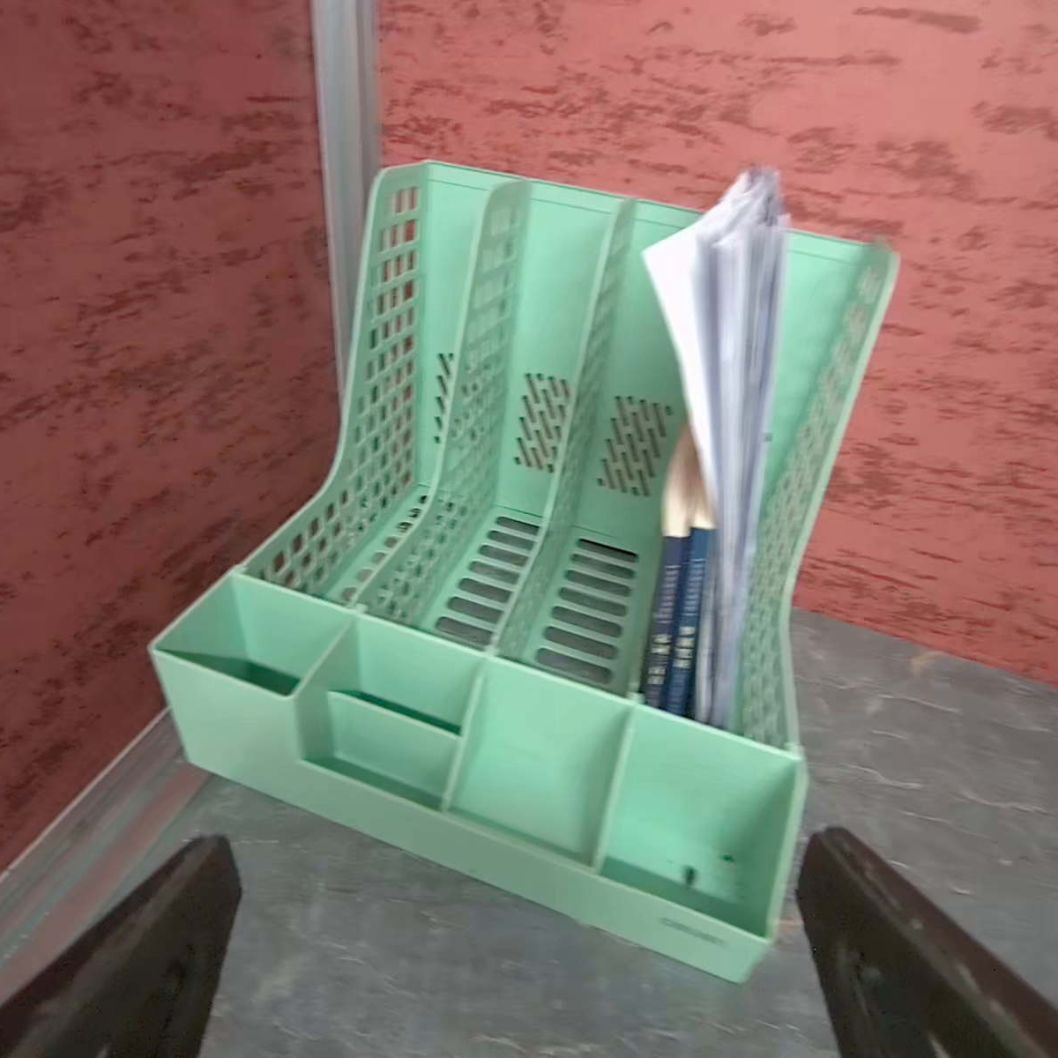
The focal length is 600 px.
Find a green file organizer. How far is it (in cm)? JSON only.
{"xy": [398, 674], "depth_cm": 34.0}
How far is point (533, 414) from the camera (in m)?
0.52
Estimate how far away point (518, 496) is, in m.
0.56
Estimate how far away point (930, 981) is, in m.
0.07
